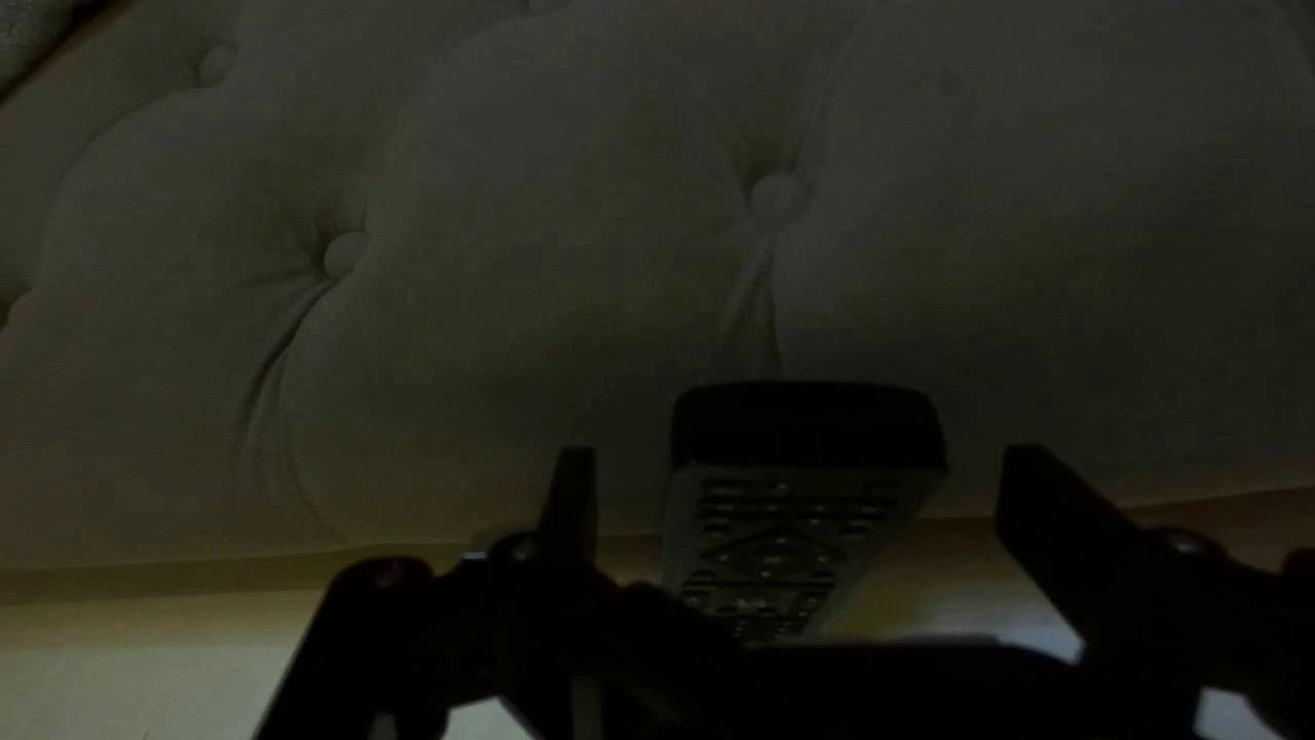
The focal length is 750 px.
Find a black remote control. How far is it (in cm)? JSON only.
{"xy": [805, 458], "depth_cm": 14.2}
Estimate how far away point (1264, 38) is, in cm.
19.9
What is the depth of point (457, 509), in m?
0.241
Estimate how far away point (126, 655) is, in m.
0.385
